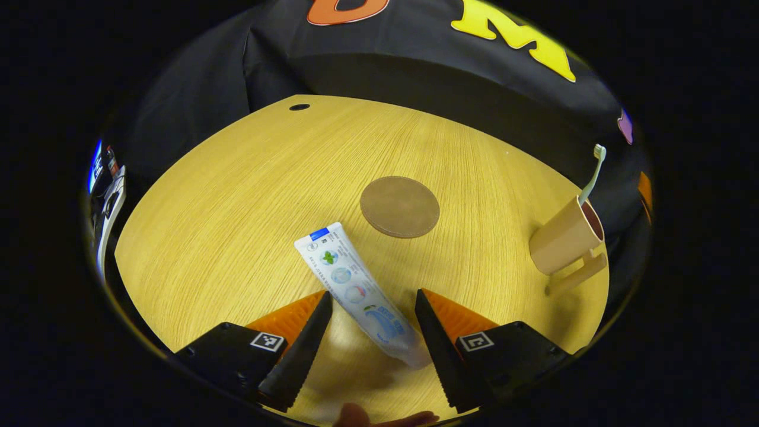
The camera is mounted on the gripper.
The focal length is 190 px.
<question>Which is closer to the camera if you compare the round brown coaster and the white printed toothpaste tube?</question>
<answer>The white printed toothpaste tube</answer>
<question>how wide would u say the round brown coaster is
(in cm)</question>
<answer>9.3cm</answer>
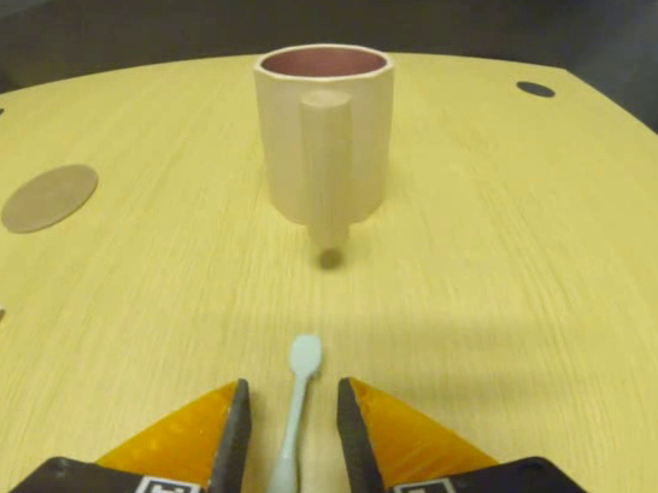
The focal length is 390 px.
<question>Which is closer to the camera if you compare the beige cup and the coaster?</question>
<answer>The beige cup</answer>
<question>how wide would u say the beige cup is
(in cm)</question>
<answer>6.8cm</answer>
